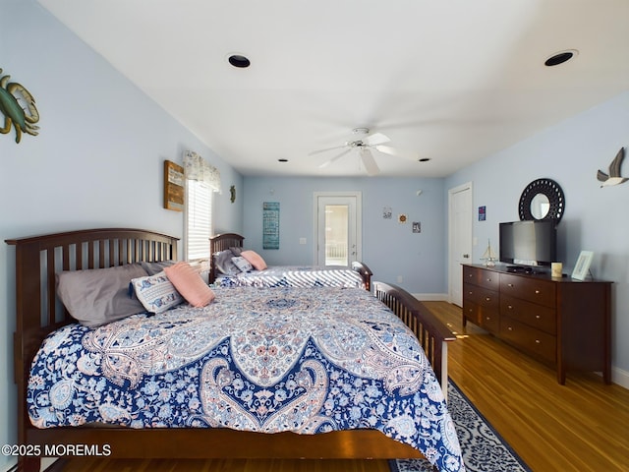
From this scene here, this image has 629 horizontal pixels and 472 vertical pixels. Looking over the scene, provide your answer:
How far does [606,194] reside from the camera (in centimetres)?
264

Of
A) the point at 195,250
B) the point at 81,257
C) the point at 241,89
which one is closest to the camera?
the point at 81,257

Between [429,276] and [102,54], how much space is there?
584 centimetres

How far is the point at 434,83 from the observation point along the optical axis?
2.27 meters

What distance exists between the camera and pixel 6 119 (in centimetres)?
143

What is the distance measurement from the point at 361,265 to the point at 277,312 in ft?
7.01

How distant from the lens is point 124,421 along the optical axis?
1.44 m

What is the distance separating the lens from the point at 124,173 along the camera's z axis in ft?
7.44

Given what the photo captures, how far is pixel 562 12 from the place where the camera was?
1568 mm

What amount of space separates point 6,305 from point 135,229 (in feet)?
3.06

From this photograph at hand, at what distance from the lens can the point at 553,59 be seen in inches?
78.0

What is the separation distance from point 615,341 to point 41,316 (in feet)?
14.0

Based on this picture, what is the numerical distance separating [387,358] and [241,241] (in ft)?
14.0

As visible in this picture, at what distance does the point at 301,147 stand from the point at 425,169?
248cm

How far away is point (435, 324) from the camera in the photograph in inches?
64.8

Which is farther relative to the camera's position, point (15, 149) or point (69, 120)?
point (69, 120)

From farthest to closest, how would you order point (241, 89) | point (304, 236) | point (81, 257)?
point (304, 236) > point (241, 89) > point (81, 257)

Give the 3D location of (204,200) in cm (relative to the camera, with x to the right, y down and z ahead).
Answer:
(-144, -47, 384)

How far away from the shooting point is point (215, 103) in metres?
2.66

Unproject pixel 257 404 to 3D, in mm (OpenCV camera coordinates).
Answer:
(-281, 823, 1425)

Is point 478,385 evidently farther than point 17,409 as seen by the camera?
Yes

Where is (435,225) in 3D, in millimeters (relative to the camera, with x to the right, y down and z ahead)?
(2461, -209, 5914)

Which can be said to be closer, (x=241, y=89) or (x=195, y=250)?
(x=241, y=89)
